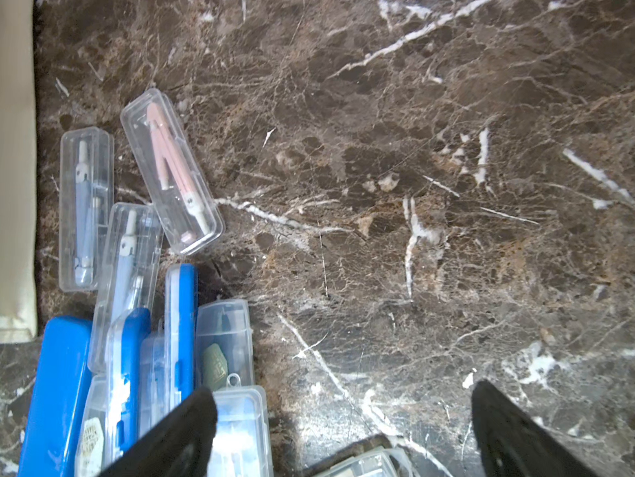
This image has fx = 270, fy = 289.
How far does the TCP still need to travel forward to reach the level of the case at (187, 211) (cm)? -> 15.3
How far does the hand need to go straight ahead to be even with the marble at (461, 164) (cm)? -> 14.5
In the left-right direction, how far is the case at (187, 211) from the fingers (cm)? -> 13.2 left
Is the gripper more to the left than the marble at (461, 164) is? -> Yes
